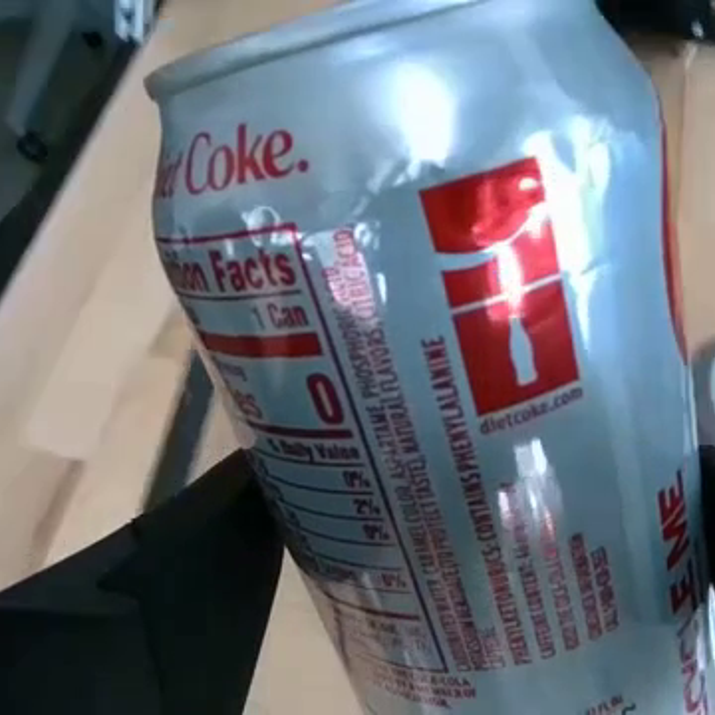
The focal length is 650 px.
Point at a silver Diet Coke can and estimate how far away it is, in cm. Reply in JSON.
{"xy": [449, 378], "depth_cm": 6.5}
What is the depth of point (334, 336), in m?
0.064
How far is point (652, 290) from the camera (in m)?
0.072
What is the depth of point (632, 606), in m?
0.079
